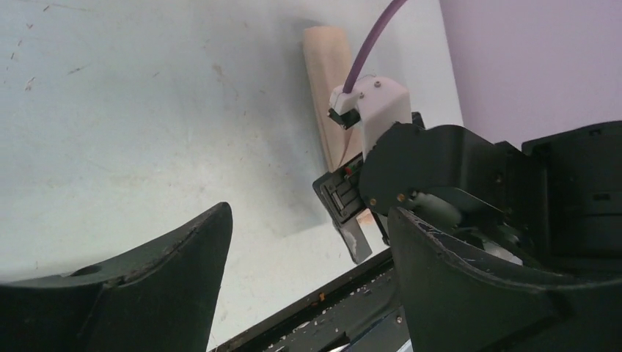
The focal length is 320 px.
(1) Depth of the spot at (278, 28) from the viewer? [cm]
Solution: ~38.9 centimetres.
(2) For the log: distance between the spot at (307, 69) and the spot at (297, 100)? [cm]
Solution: ~5.0 centimetres.
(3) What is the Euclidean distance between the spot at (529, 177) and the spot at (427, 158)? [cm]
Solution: ~7.3 centimetres.
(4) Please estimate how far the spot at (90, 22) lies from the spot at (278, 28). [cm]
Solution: ~20.1 centimetres.
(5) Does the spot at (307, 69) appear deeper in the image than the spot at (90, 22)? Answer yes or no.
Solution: Yes.
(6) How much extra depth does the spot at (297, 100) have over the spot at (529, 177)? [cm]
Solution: ~21.2 centimetres.
